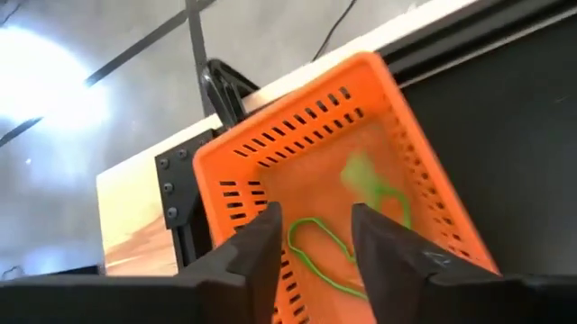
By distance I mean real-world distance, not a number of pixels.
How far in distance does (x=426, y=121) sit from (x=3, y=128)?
119.42 inches

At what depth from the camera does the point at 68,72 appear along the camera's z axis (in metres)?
1.88

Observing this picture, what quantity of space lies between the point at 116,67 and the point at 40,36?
1.00 metres

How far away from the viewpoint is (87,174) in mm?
1664

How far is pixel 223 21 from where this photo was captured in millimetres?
1340

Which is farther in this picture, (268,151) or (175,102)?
(175,102)

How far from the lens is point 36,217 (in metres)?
1.85

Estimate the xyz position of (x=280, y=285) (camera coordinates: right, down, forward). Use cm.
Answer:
(-0.7, 7.7, 18.5)

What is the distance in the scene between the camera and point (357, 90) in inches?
6.34

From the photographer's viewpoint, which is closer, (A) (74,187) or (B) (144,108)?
(B) (144,108)

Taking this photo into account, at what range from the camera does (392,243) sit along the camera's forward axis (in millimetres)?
72

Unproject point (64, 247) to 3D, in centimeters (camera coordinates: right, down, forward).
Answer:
(-131.7, 48.1, 167.7)

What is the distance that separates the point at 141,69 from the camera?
5.100 ft

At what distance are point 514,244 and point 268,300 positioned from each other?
0.14 meters

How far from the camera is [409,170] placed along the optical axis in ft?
0.56

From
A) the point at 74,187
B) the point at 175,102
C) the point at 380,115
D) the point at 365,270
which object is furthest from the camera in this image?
the point at 74,187

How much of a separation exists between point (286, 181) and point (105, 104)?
6.019 ft
